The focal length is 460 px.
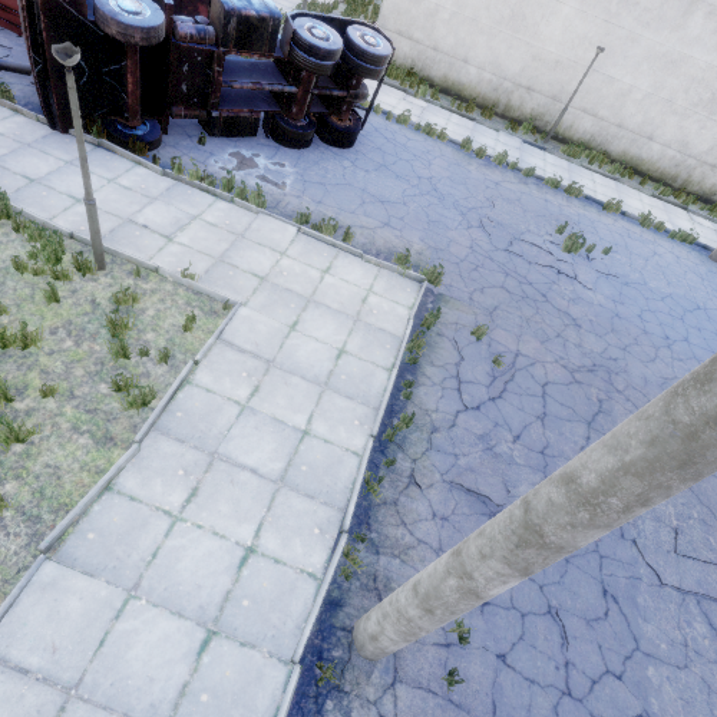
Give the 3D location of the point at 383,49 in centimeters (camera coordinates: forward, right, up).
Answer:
(1249, 59, 785)

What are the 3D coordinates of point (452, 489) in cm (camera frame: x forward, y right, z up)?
(713, 145, -207)

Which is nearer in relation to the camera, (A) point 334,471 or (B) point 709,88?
(A) point 334,471

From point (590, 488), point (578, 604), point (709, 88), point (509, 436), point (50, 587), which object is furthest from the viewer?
point (709, 88)

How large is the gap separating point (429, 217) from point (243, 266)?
19.4 feet

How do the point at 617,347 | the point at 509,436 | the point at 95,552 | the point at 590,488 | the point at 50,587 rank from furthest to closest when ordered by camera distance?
the point at 617,347 → the point at 509,436 → the point at 95,552 → the point at 50,587 → the point at 590,488

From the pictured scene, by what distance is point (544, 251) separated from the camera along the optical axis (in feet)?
44.4

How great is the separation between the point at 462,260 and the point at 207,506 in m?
8.80

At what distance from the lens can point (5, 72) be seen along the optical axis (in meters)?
11.6

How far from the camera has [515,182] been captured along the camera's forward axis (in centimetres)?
1633

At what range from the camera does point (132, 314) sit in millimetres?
7580

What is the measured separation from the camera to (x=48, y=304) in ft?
23.5

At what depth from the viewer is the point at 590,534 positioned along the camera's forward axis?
8.23 feet

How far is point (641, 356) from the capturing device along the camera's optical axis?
11331 mm

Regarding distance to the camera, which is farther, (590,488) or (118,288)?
(118,288)

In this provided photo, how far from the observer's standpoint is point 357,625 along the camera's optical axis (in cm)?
512

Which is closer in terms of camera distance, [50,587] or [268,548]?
[50,587]

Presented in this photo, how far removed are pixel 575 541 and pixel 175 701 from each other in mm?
4332

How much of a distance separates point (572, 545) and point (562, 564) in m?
4.99

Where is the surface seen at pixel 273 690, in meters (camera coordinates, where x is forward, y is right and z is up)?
(4.65, -0.93, -3.60)

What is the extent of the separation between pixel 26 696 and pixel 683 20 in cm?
2462

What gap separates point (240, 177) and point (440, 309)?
6.04 meters

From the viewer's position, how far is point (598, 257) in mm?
14209
